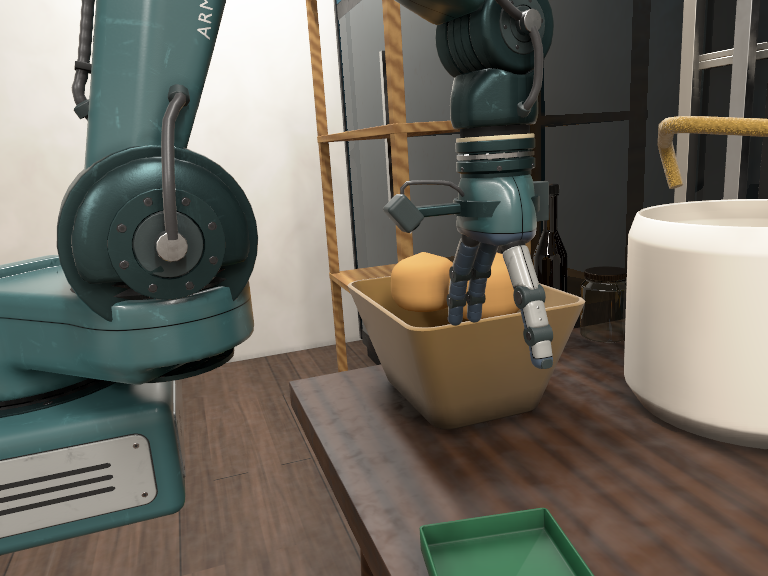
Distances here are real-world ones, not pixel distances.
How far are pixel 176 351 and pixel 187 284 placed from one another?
0.038 metres

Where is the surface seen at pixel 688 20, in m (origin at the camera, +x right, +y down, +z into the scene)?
(0.578, -0.507, 1.122)

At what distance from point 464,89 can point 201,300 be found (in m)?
0.243

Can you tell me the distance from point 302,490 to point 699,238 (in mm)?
1794

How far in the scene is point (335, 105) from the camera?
11.488 ft

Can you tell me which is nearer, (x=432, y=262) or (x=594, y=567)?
(x=594, y=567)

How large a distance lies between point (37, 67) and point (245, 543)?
256.0 centimetres

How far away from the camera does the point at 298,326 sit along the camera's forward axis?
3697 mm

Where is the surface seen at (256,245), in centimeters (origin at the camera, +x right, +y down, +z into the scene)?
(-7.3, -2.4, 34.0)

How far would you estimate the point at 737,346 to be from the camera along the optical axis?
2.430 ft

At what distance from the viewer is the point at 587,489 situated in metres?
0.710

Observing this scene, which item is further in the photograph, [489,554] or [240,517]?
[240,517]

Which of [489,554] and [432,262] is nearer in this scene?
[489,554]

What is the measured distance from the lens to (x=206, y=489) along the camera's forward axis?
2237 millimetres

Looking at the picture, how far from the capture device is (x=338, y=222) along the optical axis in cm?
364.9

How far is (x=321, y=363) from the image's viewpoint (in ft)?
11.421

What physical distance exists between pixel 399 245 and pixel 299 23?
88.23 inches

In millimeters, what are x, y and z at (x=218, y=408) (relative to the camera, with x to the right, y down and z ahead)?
(-826, 601, 2952)

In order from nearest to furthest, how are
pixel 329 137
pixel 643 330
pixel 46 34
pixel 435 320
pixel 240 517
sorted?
1. pixel 643 330
2. pixel 435 320
3. pixel 240 517
4. pixel 329 137
5. pixel 46 34

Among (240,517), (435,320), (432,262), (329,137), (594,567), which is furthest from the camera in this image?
(329,137)

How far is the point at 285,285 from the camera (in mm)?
3618

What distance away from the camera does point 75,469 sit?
35.8cm

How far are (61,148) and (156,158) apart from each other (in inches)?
128.15
